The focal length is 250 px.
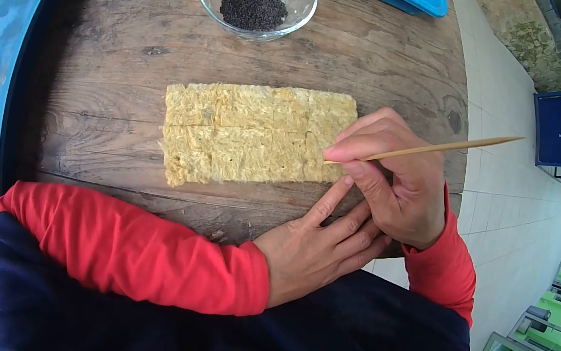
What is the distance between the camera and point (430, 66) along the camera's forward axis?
9.42 inches

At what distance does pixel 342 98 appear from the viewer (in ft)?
0.63

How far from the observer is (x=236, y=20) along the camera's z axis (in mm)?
174

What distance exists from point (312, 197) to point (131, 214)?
0.15m

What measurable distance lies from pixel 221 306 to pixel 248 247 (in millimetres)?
51

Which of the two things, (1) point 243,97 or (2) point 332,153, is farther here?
(1) point 243,97

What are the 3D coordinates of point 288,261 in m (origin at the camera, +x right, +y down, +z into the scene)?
(0.006, 0.067, 0.184)

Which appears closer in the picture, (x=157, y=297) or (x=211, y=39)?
(x=157, y=297)

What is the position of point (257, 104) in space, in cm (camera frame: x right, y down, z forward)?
(-1.6, -5.2, 17.5)

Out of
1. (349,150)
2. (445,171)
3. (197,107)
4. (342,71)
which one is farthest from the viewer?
(445,171)

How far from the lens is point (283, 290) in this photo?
0.18 m

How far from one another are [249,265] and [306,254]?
4.7cm

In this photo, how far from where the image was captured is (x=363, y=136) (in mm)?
138

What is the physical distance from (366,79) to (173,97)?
17.7 centimetres

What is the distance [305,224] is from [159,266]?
0.11 m

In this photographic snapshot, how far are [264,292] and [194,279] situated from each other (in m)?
0.05

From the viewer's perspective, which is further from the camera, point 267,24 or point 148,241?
point 267,24

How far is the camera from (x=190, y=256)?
15.9 centimetres

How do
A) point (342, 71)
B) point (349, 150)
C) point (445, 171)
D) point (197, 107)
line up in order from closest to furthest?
1. point (349, 150)
2. point (197, 107)
3. point (342, 71)
4. point (445, 171)

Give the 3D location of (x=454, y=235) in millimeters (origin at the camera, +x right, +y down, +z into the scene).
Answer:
(165, 58, 187)

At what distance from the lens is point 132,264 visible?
136 millimetres

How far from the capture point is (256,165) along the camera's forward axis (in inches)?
7.02

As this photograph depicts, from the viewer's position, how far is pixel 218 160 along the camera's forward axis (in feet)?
0.56
